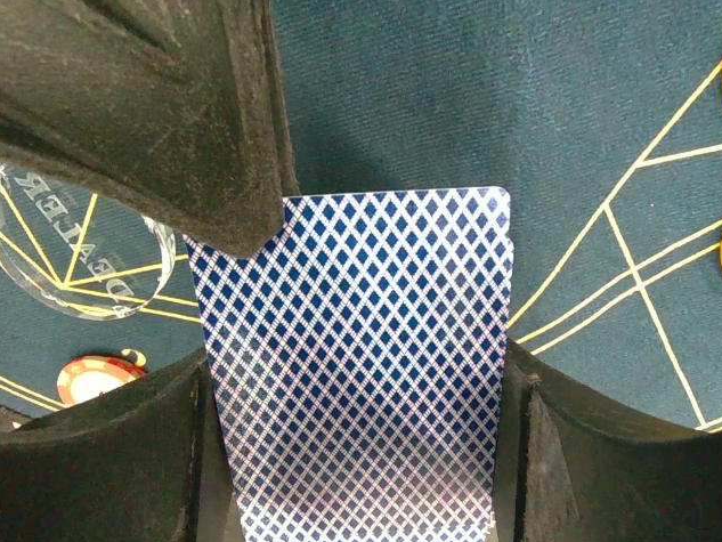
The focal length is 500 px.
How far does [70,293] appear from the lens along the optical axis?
190 mm

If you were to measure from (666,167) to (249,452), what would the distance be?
0.469ft

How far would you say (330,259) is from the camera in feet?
0.32

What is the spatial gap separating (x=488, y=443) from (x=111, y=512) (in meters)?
0.08

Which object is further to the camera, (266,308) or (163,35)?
(266,308)

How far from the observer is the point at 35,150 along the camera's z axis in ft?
0.21

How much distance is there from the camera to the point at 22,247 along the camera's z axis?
0.18m

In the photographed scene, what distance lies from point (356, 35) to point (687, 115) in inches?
3.86

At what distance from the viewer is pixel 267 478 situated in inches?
4.64

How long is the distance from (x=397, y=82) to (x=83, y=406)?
0.365 ft

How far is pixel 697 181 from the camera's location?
0.479ft

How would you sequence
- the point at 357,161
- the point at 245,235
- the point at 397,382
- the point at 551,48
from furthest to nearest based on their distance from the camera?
the point at 357,161 → the point at 551,48 → the point at 397,382 → the point at 245,235

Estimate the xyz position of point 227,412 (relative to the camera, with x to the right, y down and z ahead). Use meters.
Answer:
(-0.029, 0.031, 0.109)

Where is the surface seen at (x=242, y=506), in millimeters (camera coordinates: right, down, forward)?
(-29, 58, 122)

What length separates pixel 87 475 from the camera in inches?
2.45

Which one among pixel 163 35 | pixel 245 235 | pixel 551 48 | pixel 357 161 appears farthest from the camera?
pixel 357 161

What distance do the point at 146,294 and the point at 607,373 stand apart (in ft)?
0.57

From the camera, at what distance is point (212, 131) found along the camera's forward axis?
0.07m

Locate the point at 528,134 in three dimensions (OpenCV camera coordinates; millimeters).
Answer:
(49, -40, 142)

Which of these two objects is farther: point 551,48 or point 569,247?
point 569,247

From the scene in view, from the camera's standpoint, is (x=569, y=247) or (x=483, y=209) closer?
(x=483, y=209)

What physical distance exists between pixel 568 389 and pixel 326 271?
5.1 centimetres

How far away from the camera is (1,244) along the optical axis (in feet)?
0.60
